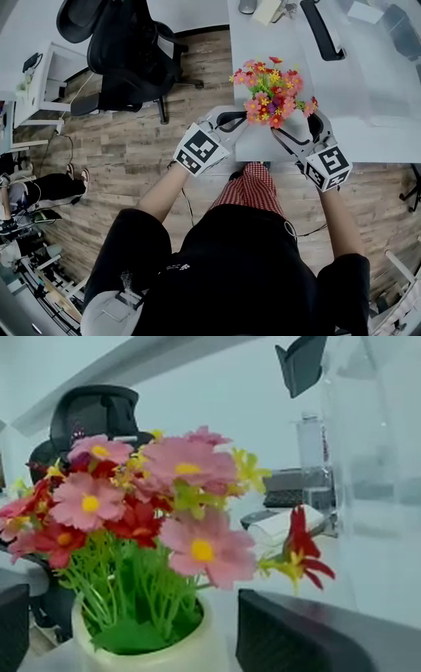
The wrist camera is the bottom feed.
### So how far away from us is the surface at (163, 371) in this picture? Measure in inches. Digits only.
38.8

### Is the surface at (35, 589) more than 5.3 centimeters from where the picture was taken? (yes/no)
Yes.

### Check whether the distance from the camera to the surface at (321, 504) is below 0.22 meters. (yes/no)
No.

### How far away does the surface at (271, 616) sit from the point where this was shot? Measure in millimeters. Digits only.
76

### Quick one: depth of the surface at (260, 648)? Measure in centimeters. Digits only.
8.0

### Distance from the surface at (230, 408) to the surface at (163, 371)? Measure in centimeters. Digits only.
39.1

